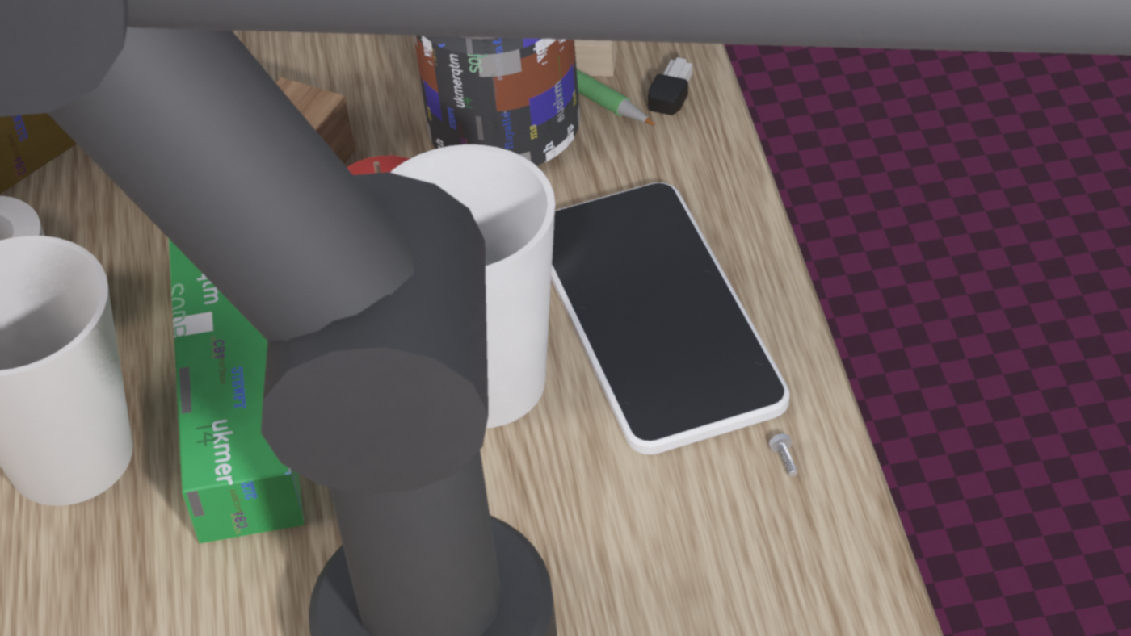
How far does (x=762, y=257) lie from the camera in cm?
95.0

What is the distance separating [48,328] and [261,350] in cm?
9.4

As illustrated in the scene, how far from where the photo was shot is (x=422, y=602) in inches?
29.12

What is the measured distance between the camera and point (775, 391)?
2.893 ft

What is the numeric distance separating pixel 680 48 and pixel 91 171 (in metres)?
0.315

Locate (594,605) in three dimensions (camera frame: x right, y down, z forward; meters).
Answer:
(0.012, 0.119, 0.820)

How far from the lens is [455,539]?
28.38 inches

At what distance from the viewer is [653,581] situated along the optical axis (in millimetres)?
827

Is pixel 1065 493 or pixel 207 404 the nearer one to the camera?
pixel 207 404

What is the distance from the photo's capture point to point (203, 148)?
574mm

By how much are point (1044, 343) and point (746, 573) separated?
4.069ft

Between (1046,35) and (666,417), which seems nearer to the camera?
(1046,35)

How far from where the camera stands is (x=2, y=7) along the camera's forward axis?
0.516 meters

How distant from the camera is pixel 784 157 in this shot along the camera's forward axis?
220.5cm

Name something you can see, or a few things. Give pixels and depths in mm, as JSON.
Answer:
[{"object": "phone", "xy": [661, 320], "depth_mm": 915}, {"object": "bolt", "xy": [782, 448], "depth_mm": 862}]

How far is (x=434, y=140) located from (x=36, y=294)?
0.755 feet

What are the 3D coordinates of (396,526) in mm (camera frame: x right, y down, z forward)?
(-60, 74, 705)

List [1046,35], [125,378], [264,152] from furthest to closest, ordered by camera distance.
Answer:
1. [125,378]
2. [264,152]
3. [1046,35]
